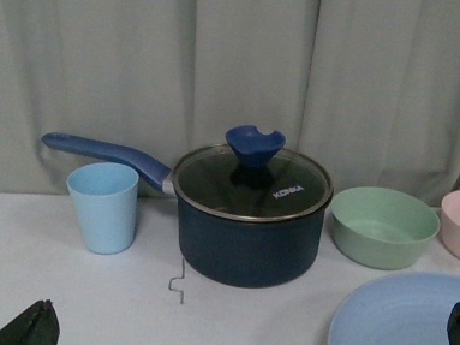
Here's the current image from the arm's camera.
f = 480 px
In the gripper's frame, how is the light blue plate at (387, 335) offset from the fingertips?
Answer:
right by 163 mm; down by 251 mm; forward by 238 mm
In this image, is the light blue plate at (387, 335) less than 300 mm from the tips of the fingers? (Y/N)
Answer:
N
